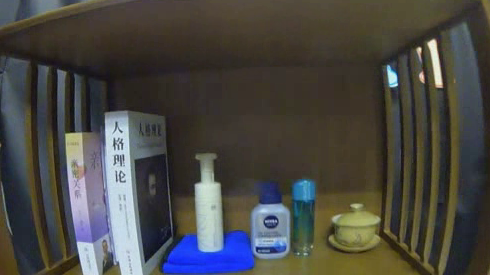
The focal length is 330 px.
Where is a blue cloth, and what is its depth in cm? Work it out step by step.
Pixel: (188, 261)
Edges: (166, 257), (251, 250)
Size in the image = sqrt((251 - 166)^2 + (257 - 250)^2) = 85 px
Physical size: about 12.9 cm
Depth = focal length * physical size / size in the image = 330 * 12.9 / 85 = 50.1 cm
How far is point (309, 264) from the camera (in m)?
0.466
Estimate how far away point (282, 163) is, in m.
0.587
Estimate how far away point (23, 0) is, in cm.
87.7
